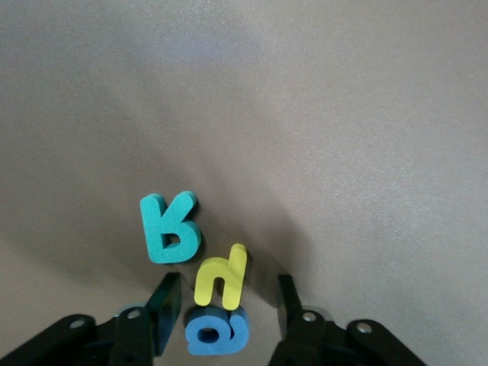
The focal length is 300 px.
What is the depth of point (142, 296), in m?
0.16
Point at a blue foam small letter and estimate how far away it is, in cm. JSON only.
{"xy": [215, 332], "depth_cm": 15.6}
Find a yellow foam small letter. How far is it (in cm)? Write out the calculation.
Position in the image: (221, 276)
Opposite edges: (198, 270), (243, 279)
Span in pixels = √((243 - 198)² + (279 - 270)²) = 46 px
Actual span ≈ 2.2 cm
Depth = focal length · actual span / span in pixels = 300 · 2.2 / 46 = 14.3 cm
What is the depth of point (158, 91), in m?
0.13
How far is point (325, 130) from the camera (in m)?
0.13
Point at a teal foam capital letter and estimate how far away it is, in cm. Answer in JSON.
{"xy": [168, 226], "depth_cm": 13.8}
